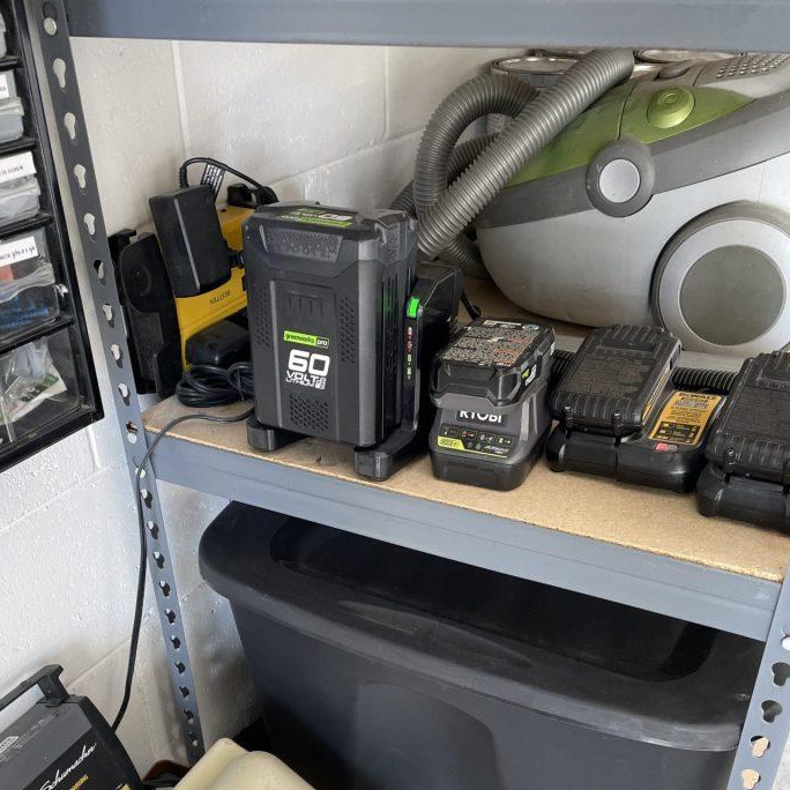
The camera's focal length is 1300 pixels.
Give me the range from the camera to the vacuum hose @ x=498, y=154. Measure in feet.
Roughly 5 ft.
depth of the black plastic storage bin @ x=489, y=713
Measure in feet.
Roughly 5 ft.
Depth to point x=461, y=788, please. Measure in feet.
Roughly 5 ft.
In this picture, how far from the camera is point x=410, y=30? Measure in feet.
Roughly 4 ft.
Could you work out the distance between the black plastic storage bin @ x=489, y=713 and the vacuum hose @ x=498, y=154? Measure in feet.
Roughly 2 ft.
